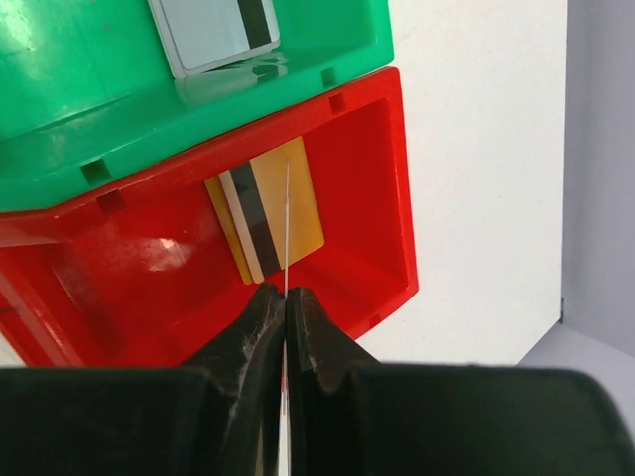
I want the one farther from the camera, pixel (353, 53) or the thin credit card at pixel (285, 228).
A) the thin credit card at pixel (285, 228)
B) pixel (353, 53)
A
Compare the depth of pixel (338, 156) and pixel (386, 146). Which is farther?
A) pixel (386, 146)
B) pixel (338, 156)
B
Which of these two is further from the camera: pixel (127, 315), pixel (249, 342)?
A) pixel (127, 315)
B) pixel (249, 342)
A
